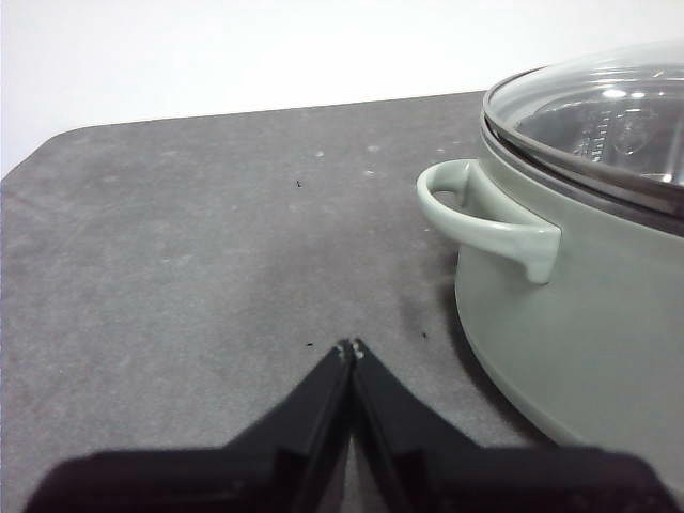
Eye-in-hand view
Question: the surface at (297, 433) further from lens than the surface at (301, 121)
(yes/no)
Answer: no

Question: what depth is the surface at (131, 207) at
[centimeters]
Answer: approx. 48.8 cm

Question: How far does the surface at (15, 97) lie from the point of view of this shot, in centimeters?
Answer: approx. 70.2 cm

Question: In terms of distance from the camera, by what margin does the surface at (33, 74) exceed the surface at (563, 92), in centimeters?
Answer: approx. 39.9 cm

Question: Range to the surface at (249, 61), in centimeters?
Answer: approx. 70.4 cm

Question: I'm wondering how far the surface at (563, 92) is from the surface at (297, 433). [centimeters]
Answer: approx. 27.8 cm

